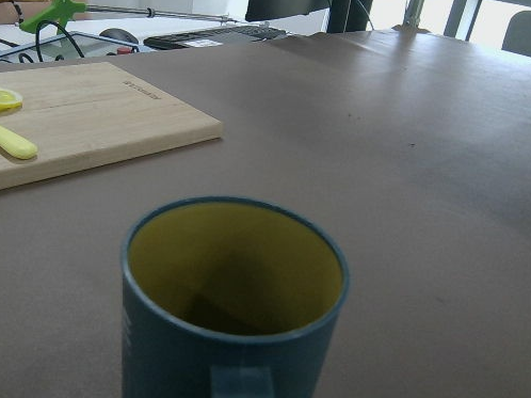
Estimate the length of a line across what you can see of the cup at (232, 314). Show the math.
True span ≈ 6.8 cm
Edges: (124, 314), (337, 314)
Span in pixels = 337 - 124 = 213 px
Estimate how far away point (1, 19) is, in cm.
131.7
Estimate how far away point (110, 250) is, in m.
0.329
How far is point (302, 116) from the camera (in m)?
0.604
